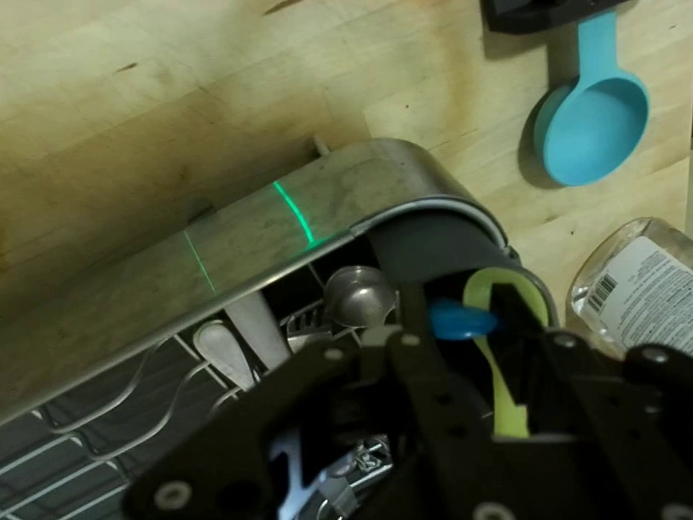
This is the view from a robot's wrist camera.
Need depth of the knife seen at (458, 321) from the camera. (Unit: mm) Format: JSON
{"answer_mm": 158}
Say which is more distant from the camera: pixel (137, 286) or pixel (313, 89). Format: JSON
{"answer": "pixel (313, 89)"}
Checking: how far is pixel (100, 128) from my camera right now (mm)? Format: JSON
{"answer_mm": 275}
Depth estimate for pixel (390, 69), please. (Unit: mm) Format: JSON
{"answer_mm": 297}
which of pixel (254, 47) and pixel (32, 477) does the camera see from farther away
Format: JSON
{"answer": "pixel (32, 477)"}
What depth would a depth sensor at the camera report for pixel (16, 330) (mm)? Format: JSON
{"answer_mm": 247}
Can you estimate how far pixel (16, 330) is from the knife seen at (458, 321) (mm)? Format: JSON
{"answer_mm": 206}
